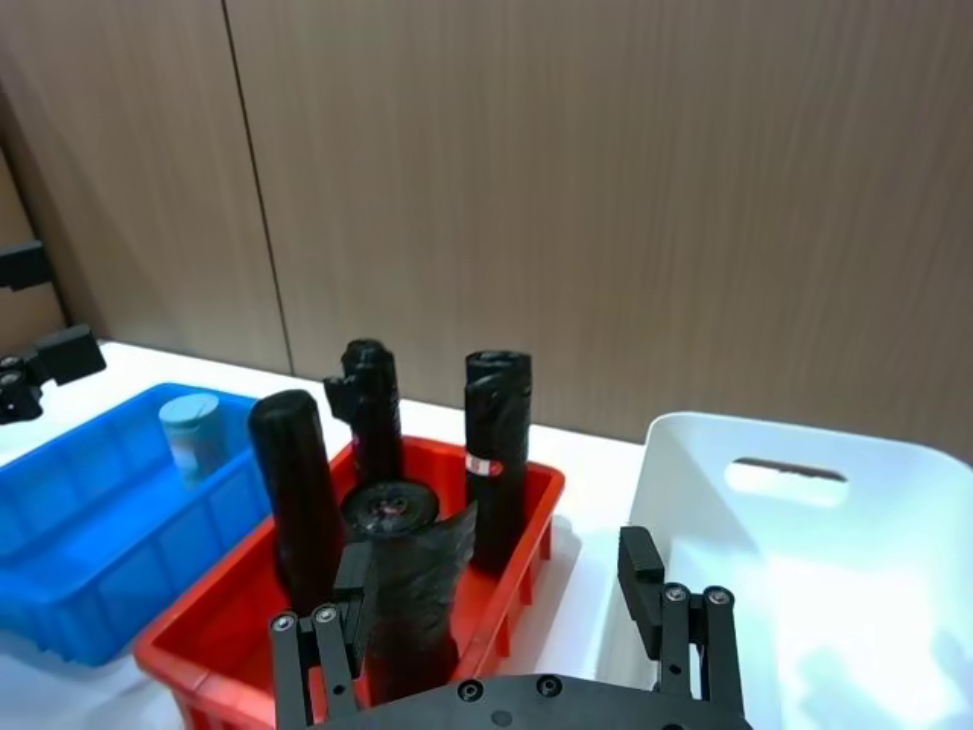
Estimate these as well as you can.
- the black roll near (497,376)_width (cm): 4
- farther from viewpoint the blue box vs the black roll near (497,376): blue box
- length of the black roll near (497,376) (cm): 16
